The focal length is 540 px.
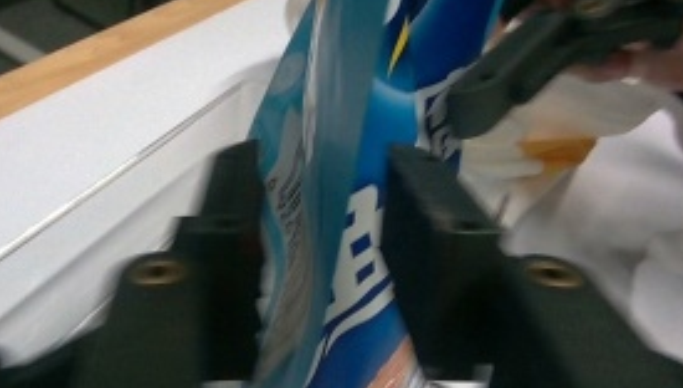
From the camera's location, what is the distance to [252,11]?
1.853 feet

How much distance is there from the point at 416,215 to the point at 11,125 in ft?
1.203

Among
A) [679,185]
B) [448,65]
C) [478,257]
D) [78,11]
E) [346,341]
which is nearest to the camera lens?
[478,257]

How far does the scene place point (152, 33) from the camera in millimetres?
528

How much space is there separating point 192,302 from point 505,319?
0.041 m

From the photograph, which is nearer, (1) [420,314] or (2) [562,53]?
(1) [420,314]

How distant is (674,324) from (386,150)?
0.309m

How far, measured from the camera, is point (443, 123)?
0.162m

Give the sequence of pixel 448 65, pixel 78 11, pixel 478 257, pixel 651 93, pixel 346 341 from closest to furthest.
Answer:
pixel 478 257, pixel 346 341, pixel 448 65, pixel 651 93, pixel 78 11

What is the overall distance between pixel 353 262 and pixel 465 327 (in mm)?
26

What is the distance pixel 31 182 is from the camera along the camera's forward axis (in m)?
0.320

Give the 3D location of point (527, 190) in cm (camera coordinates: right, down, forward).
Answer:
(12.3, -0.3, 37.9)

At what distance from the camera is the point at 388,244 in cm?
9.9

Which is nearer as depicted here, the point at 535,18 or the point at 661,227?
the point at 535,18

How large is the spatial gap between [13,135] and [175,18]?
26.6 cm

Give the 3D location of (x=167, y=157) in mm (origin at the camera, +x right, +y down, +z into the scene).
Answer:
(-121, -25, 362)

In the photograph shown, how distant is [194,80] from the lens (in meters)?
0.441

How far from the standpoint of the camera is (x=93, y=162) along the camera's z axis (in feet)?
1.126

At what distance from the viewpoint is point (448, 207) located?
85mm

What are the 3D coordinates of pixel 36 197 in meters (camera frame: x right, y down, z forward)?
(-0.188, 0.003, 0.311)

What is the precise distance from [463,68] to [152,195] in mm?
238

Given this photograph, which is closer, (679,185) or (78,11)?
(679,185)

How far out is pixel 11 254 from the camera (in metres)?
0.278
